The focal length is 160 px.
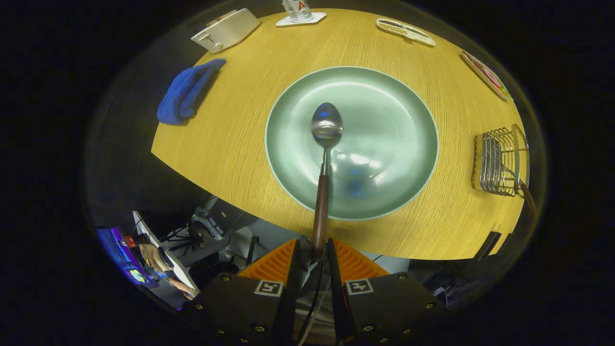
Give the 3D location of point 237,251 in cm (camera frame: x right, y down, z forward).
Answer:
(-70.9, 78.8, 124.1)

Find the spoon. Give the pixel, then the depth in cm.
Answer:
[325,144], 18.4 cm

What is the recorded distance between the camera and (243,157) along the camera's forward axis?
0.230 metres

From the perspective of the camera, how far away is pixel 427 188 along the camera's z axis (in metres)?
0.167

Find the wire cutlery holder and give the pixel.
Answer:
(499,163)

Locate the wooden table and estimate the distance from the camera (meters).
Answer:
(240, 139), 0.232 meters

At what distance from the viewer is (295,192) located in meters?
0.182

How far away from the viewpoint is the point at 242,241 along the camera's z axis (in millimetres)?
1212

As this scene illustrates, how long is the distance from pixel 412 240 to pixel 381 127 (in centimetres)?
18.2

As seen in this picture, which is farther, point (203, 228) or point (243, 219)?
point (203, 228)

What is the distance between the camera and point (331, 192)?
190mm

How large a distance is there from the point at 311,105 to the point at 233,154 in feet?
0.495

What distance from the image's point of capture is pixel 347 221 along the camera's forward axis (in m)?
0.195

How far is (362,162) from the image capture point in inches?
7.20

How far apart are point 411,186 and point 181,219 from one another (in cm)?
157.3

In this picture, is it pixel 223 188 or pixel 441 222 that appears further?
pixel 223 188

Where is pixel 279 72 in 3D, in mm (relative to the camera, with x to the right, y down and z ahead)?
(-56, -219, 215)

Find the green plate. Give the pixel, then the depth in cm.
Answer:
(403,101), 15.6 cm

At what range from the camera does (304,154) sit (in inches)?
7.79

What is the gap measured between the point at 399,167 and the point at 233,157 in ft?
0.805

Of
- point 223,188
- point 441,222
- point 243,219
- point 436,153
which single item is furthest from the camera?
point 243,219
